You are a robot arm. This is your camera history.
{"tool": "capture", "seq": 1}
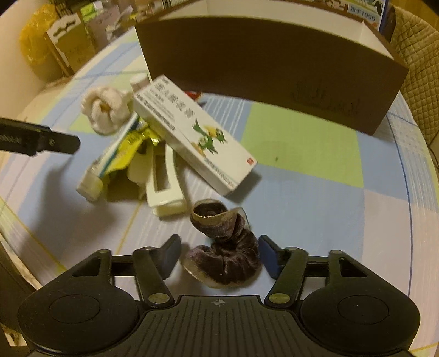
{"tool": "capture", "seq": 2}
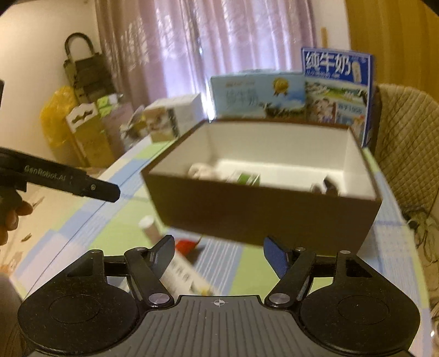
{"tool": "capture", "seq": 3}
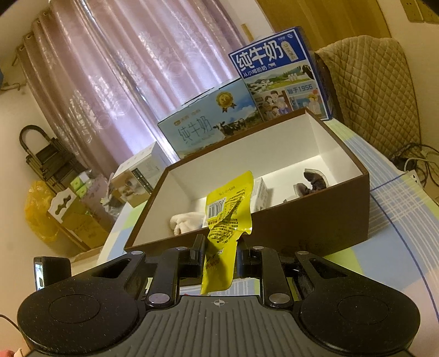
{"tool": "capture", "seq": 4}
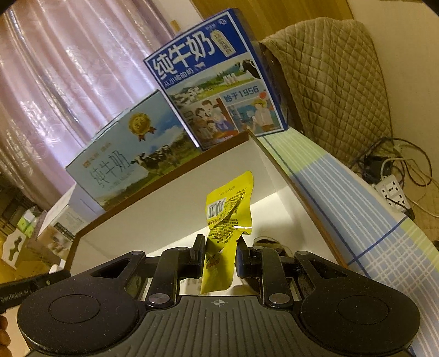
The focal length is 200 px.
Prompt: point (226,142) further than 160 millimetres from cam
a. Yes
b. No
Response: a. Yes

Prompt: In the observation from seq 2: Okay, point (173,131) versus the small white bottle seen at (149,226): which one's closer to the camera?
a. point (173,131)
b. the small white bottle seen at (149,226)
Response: b. the small white bottle seen at (149,226)

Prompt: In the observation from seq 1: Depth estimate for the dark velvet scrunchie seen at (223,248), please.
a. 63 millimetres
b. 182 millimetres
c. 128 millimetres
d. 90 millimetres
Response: c. 128 millimetres

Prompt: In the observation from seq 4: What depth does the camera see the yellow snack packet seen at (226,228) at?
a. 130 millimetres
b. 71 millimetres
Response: a. 130 millimetres

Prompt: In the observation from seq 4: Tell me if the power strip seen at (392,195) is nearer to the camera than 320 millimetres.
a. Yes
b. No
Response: b. No

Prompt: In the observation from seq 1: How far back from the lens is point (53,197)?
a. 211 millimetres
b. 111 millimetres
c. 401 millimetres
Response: a. 211 millimetres

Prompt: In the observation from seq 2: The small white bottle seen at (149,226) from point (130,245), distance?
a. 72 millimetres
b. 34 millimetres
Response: a. 72 millimetres

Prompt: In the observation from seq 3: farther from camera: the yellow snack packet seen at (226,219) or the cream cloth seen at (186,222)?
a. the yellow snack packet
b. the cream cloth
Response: b. the cream cloth

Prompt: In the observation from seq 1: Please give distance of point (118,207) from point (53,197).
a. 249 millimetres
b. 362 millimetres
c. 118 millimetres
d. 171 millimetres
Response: c. 118 millimetres

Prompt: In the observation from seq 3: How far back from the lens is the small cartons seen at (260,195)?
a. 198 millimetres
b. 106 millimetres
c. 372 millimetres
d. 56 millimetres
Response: c. 372 millimetres

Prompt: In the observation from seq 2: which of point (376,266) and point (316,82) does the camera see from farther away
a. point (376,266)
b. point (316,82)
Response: b. point (316,82)

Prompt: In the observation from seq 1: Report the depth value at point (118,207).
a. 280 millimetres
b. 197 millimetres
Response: b. 197 millimetres

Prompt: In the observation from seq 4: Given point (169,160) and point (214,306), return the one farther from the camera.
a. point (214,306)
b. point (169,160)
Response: b. point (169,160)

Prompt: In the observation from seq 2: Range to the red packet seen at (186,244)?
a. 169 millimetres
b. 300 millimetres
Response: b. 300 millimetres

